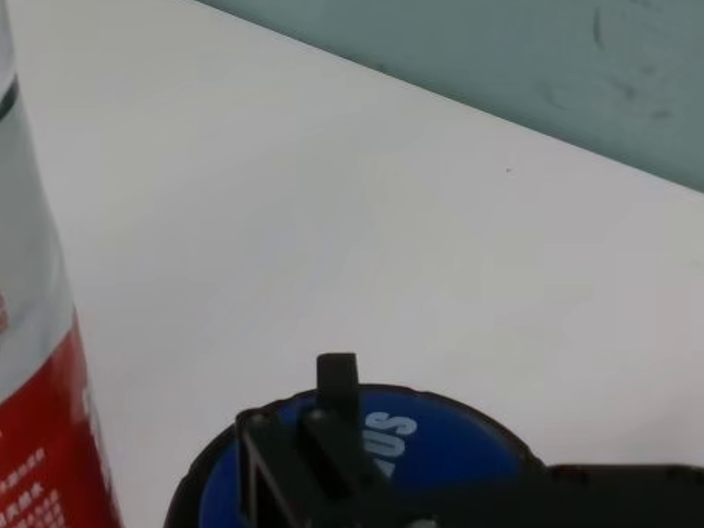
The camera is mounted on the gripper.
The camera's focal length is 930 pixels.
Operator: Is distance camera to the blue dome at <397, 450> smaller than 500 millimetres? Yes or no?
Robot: Yes.
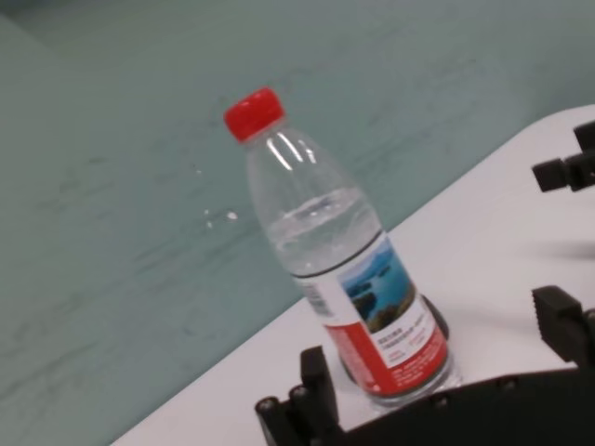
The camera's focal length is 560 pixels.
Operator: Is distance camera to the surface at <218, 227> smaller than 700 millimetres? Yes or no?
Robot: Yes.
